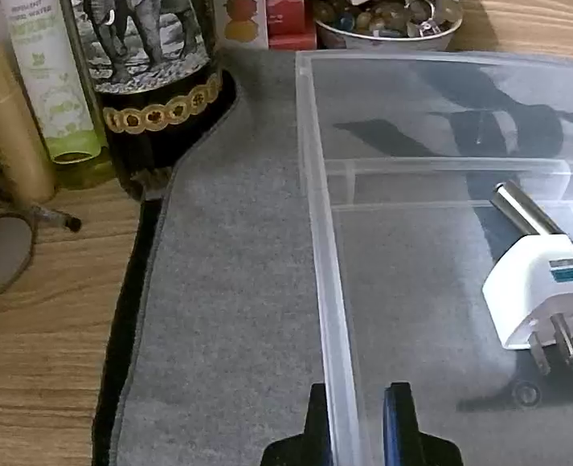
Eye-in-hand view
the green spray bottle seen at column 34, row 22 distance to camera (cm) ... 21
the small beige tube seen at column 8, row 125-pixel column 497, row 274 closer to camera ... pixel column 497, row 274
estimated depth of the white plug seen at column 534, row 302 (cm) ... 16
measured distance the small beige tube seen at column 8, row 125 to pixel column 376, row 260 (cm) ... 21
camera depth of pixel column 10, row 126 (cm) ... 25
